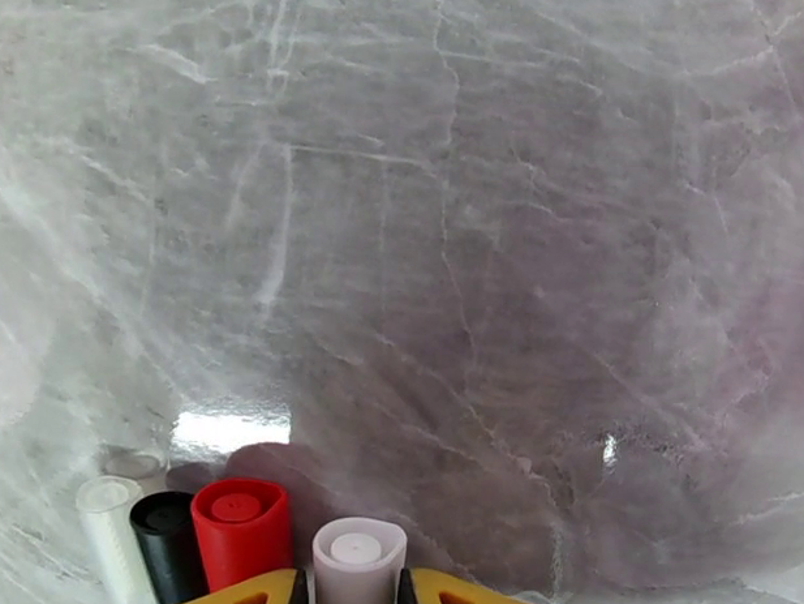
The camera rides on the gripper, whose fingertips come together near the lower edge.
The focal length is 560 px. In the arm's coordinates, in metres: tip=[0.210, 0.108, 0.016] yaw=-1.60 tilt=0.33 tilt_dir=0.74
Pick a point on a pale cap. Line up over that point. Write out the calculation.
Pale cap: pixel (358, 569)
Spot straight below the gripper: (362, 589)
Error right in the picture ≈ 0.000 m
Error up in the picture ≈ 0.007 m
Picture right, in the arm's axes = (cos(yaw), sin(yaw)) = (cos(-1.60), sin(-1.60)) = (-0.029, -1.000)
Picture up, in the arm's axes = (-sin(yaw), cos(yaw)) = (1.000, -0.029)
Move = error right × picture right + error up × picture up = 0.000 × (-0.029, -1.000) + 0.007 × (1.000, -0.029) = (0.007, 0.000) m
Goal = tip + move = (0.210, 0.108) + (0.007, 0.000) = (0.217, 0.108) m
Length of the move = √(0.007² + 0.000²) = 0.007 m
Lined up before the move (within 0.02 m)? 0.007 < 0.02, so yes
